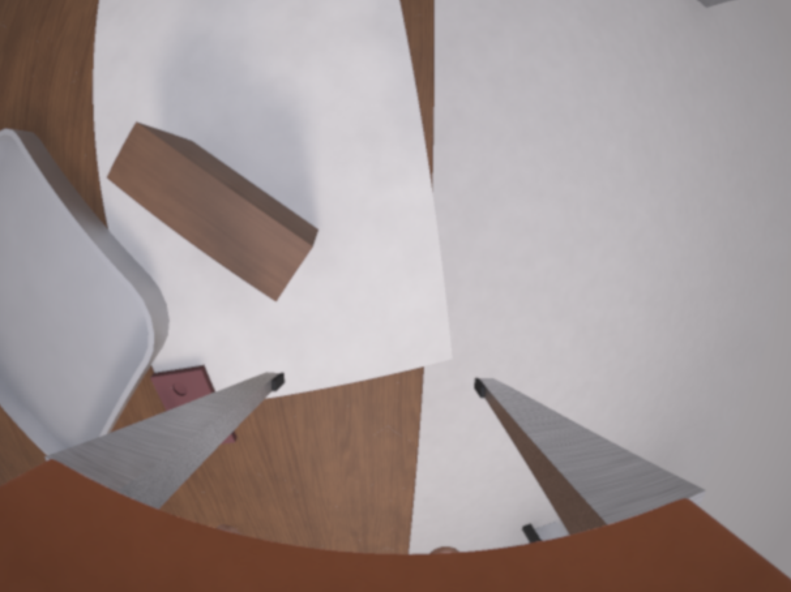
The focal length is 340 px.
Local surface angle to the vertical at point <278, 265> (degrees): 90
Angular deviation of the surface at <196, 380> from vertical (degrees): 89
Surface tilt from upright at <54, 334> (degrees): 90
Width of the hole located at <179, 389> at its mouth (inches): 0.6
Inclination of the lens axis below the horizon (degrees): 70
